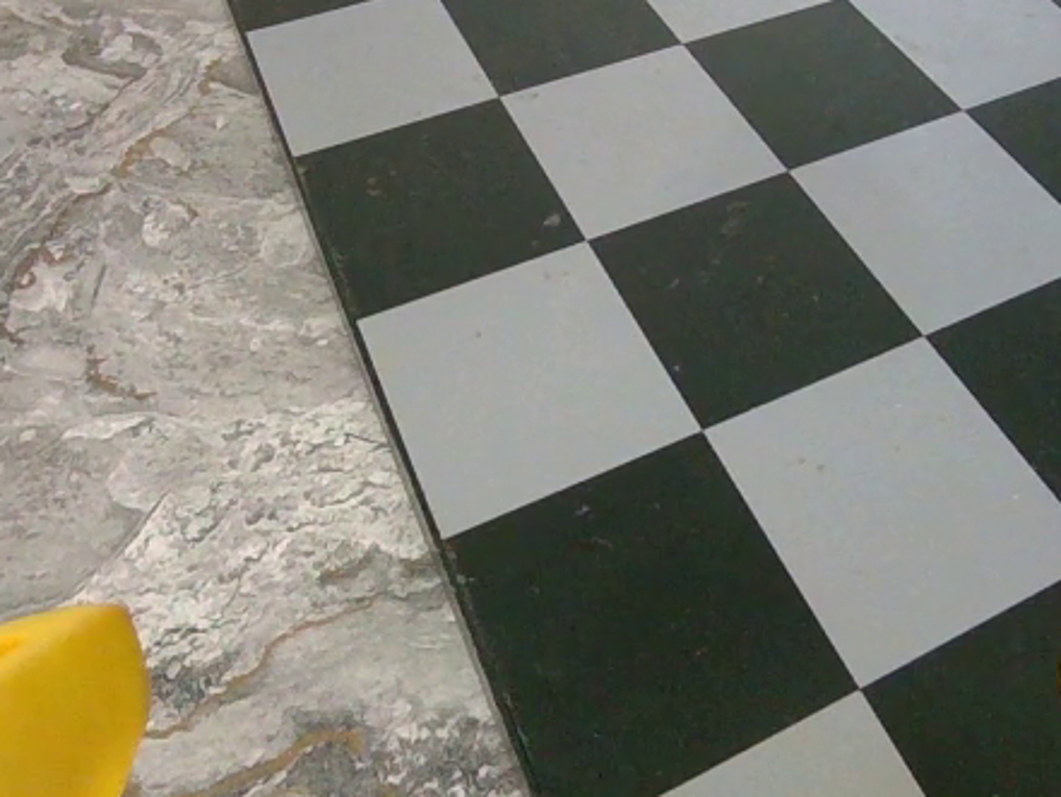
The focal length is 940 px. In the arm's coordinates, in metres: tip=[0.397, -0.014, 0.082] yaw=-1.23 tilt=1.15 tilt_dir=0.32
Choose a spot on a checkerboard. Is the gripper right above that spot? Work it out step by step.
Checkerboard: at (821, 326)
Spot straight below the gripper: (603, 720)
Gap right in the picture ≈ 0.035 m
Gap up in the picture ≈ 0.058 m
Picture right, in the arm's axes = (cos(yaw), sin(yaw)) = (cos(-1.23), sin(-1.23)) = (0.334, -0.942)
Picture up, in the arm's axes = (-sin(yaw), cos(yaw)) = (0.942, 0.334)
Move = gap right * picture right + gap up * picture up = 0.035 * (0.334, -0.942) + 0.058 * (0.942, 0.334) = (0.066, -0.014) m
Target = tip + move = (0.397, -0.014) + (0.066, -0.014) = (0.463, -0.028) m
Distance to move = sqrt(0.066^2 + (-0.014)^2) = 0.067 m
Lined up (within 0.02 m)? 0.067 >= 0.02, so no
